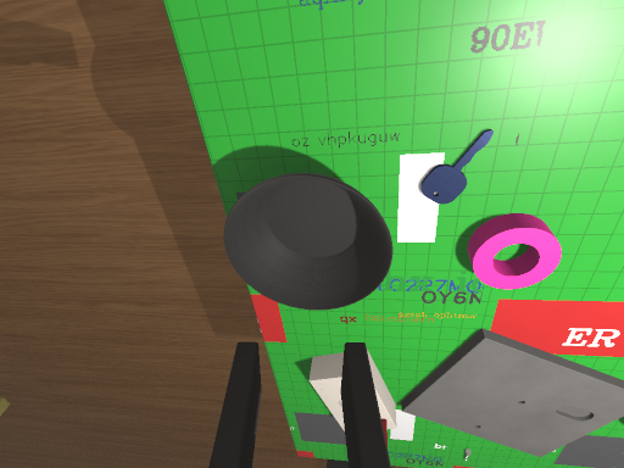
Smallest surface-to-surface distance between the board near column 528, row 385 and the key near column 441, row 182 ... 150 mm
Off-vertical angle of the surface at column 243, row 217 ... 29°
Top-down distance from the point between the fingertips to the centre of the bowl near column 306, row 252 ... 50 mm
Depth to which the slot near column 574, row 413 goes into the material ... 4 mm
